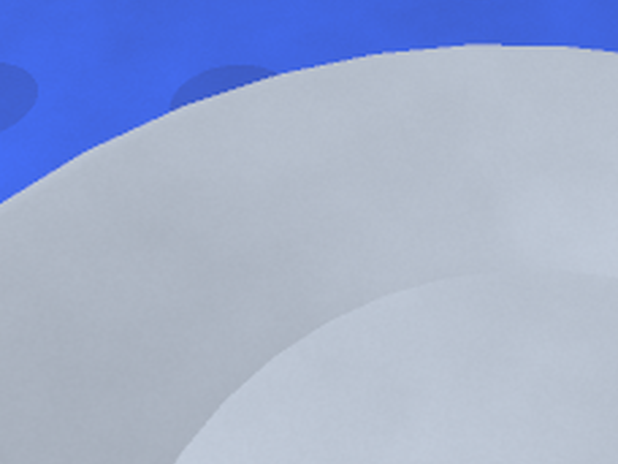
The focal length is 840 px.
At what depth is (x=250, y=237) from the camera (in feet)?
0.538

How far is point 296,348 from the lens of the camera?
0.506ft

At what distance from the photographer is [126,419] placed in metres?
0.145

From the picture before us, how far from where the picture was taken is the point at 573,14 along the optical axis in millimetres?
220

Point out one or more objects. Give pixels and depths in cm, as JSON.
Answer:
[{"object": "plate", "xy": [557, 435], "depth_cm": 13.4}]

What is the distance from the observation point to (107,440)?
0.143 meters

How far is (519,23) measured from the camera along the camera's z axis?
220 mm

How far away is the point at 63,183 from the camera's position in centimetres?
16.5

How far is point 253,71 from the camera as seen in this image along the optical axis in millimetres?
216
